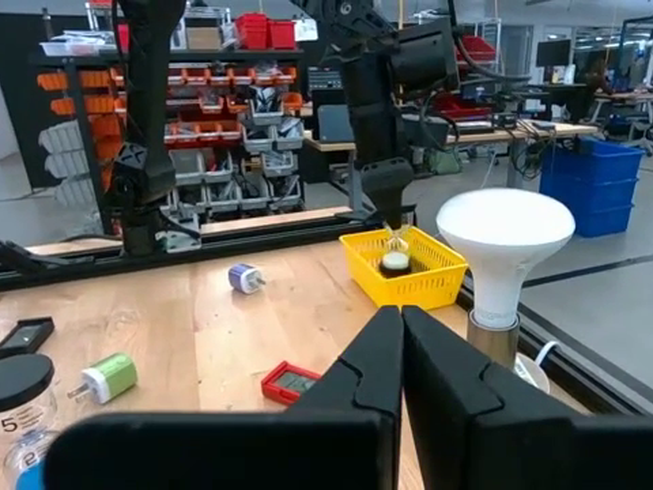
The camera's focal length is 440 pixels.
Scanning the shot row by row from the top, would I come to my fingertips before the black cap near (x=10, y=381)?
Yes.
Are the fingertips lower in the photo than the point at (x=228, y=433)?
No.
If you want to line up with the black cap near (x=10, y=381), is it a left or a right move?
For alignment with the black cap near (x=10, y=381), the direction of travel is left.
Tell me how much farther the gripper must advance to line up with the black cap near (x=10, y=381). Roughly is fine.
The along-axis distance from the fingertips to the black cap near (x=10, y=381) works out to 12 cm.
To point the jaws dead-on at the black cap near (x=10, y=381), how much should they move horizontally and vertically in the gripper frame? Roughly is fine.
To line the gripper up with the black cap near (x=10, y=381) in its own frame, it should move 22 cm to the left and 11 cm down.
